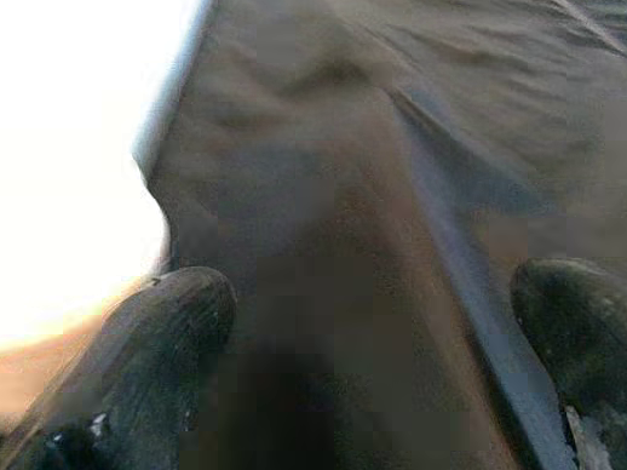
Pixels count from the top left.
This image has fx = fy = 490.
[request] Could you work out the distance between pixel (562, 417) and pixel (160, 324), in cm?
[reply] 6.9 cm
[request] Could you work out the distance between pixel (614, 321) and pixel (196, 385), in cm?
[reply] 6.7 cm
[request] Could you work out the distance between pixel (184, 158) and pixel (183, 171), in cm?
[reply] 0.8 cm
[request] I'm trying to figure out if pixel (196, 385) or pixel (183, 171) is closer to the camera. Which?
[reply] Pixel (196, 385)
